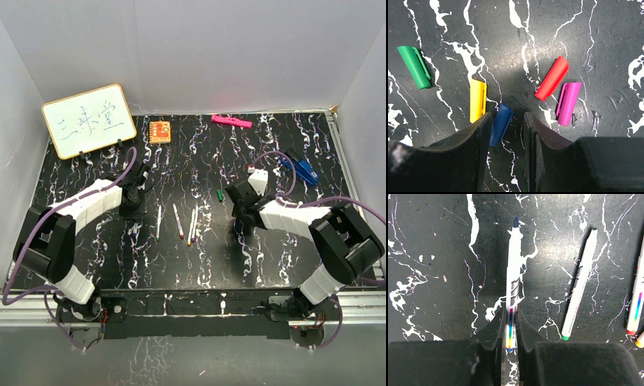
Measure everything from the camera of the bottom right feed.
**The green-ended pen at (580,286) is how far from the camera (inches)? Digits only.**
6.0

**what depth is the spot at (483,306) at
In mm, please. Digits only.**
179

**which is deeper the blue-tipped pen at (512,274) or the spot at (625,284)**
spot at (625,284)

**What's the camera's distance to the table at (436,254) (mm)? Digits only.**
147

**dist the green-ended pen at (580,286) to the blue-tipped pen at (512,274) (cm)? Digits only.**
7.6

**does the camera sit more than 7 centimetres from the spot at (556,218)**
yes

